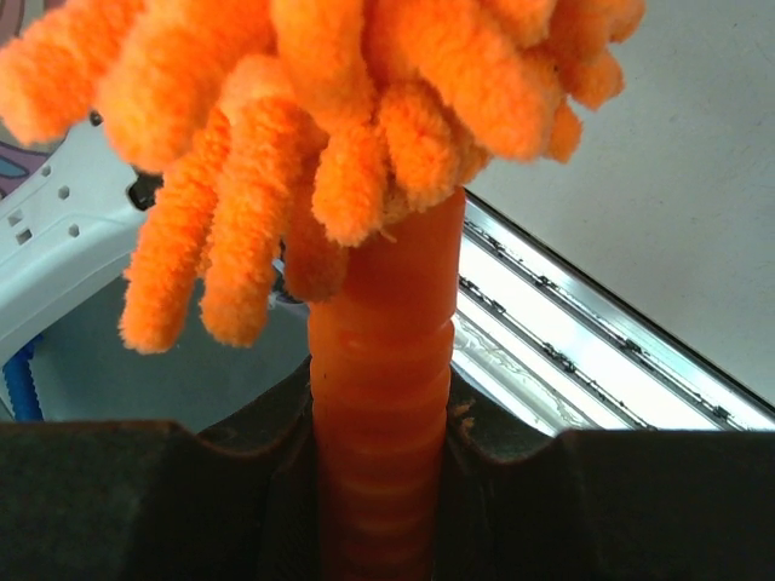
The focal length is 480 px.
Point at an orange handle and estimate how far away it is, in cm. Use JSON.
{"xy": [380, 339], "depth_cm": 7.5}
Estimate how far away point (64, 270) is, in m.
0.233
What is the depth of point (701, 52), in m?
0.234
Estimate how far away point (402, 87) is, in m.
0.056
